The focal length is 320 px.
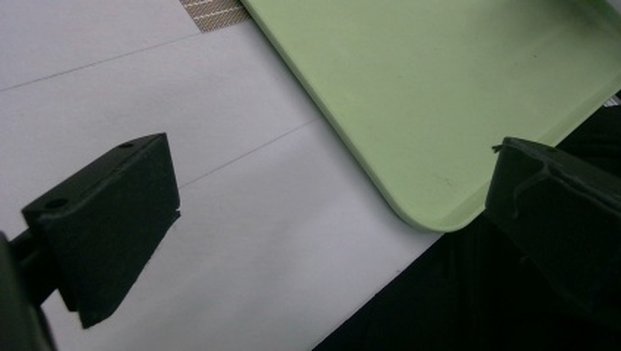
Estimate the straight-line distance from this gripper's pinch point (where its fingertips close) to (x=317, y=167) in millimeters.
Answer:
89

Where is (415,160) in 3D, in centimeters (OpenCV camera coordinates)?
(7.0, -1.1, 21.4)

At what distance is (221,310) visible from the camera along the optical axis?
152 mm

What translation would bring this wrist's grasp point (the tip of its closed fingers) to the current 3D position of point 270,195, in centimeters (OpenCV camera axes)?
(-2.8, 1.6, 7.3)

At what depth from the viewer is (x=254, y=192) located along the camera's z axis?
17.9 cm

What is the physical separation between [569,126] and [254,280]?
279mm

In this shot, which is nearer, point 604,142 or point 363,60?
point 363,60

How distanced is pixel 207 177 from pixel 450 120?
17.8cm

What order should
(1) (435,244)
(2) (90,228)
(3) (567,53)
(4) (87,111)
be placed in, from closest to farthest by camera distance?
1. (2) (90,228)
2. (4) (87,111)
3. (1) (435,244)
4. (3) (567,53)

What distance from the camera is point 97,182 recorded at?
0.06 metres

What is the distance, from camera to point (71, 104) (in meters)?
0.17

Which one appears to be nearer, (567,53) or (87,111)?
(87,111)

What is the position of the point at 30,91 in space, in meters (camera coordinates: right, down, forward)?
(-0.149, -0.045, 0.167)

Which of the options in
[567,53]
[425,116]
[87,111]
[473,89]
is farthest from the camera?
[567,53]

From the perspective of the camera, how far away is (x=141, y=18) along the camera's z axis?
20.4 centimetres

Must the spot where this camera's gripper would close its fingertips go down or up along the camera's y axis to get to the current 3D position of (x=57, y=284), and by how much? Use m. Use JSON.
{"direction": "down", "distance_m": 0.025}

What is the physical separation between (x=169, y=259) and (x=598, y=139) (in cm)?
33.2

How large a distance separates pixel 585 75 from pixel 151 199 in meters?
0.40

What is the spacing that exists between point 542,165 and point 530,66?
0.923 feet

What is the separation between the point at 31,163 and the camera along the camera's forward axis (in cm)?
15.4

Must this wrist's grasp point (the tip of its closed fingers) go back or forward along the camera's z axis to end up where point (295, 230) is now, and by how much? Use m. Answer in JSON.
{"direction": "forward", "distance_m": 0.069}

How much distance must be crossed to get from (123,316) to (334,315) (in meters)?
0.10

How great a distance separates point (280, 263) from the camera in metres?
0.17

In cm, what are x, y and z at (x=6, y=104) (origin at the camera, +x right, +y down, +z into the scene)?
(-15.6, -3.7, 16.2)

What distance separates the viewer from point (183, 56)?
0.661 ft

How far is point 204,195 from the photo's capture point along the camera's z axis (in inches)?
6.73
